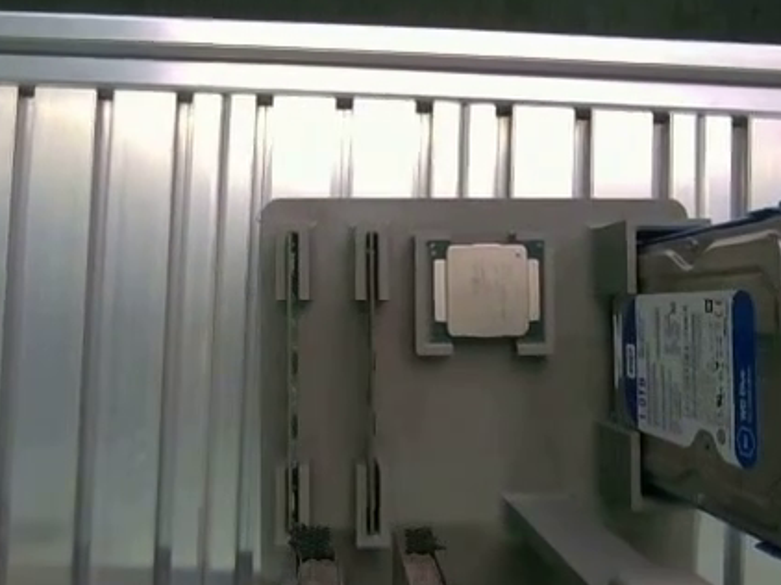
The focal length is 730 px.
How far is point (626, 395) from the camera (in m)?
0.33
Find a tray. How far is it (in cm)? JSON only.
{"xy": [480, 456], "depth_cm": 34.8}
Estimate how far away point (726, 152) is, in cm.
36.5
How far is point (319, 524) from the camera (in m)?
0.34
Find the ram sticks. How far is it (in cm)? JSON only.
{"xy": [372, 380], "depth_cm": 34.5}
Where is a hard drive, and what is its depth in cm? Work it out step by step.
Pixel: (720, 380)
Edges: (757, 219), (759, 539)
Apparent size = sqrt((759 - 757)**2 + (539 - 219)**2) = 320 px
Physical size ~ 10.3 cm
Depth = focal length * physical size / apparent size = 730 * 10.3 / 320 = 23.5 cm
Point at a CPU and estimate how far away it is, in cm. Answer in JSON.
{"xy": [483, 289], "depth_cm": 33.8}
